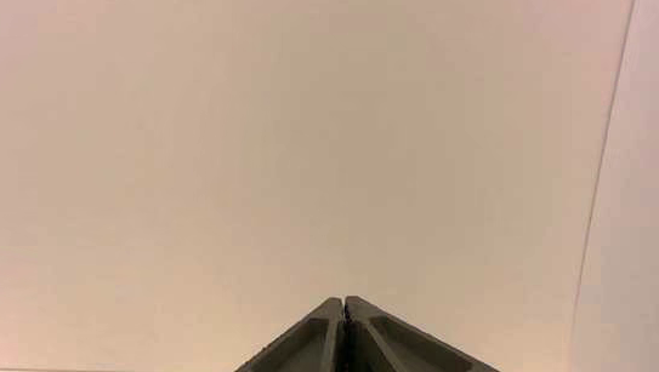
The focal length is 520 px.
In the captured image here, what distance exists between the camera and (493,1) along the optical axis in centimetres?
53.3

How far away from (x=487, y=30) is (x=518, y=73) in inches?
2.18

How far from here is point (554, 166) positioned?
578 mm

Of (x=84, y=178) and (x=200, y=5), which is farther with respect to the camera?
(x=84, y=178)

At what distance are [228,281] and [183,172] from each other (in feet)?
0.472

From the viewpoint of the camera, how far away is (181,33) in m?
0.539

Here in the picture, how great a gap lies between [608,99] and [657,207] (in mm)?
128

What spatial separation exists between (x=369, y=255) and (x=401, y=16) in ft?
0.863

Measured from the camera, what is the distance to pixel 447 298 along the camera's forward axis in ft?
2.047

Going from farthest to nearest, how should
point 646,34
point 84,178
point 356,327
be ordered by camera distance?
point 84,178
point 646,34
point 356,327

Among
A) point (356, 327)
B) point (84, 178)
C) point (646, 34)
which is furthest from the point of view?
point (84, 178)

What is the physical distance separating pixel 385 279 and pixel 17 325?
1.571ft

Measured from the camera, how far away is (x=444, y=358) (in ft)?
0.306

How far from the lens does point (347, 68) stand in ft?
1.797

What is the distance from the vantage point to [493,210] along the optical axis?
59.2cm

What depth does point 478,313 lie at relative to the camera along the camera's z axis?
0.629 meters

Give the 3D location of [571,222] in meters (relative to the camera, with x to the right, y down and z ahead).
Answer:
(0.276, 0.043, 0.597)

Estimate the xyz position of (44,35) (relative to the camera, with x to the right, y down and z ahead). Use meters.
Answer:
(-0.298, -0.157, 0.541)

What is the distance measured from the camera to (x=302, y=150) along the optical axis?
572 millimetres

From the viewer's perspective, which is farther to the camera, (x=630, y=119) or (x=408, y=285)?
(x=408, y=285)

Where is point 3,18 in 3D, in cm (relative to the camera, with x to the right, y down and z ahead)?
(-34.0, -17.4, 53.8)

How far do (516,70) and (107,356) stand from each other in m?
0.605
